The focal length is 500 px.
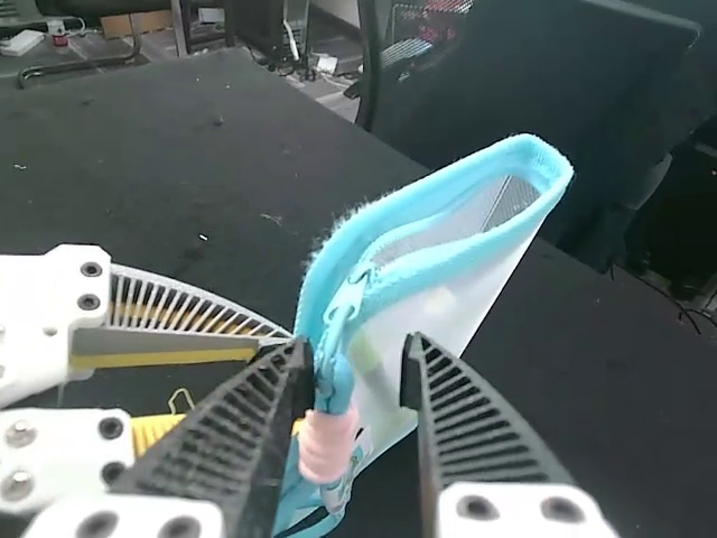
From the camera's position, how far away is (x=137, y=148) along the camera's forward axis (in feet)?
1.608

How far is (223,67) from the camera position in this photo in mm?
618

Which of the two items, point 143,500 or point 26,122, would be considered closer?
point 143,500

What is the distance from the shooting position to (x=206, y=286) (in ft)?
1.268

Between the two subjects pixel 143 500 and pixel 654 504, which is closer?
pixel 143 500

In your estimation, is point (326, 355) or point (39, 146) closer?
point (326, 355)

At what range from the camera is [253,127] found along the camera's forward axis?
0.540 meters

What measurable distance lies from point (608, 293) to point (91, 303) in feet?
1.332

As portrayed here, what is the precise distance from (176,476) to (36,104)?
569 mm

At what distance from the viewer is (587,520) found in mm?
77

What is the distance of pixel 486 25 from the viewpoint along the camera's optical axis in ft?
2.132

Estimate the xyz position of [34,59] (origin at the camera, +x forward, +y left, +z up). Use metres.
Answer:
(1.907, 1.265, 0.794)

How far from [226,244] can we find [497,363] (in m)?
0.235

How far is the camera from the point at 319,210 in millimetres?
463

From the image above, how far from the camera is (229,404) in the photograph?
0.103 meters

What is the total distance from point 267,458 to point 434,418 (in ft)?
0.107

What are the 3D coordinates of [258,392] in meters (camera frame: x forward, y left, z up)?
(0.109, 0.024, -0.027)

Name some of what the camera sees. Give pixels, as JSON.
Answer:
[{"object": "small yellow wire clip", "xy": [180, 399]}]
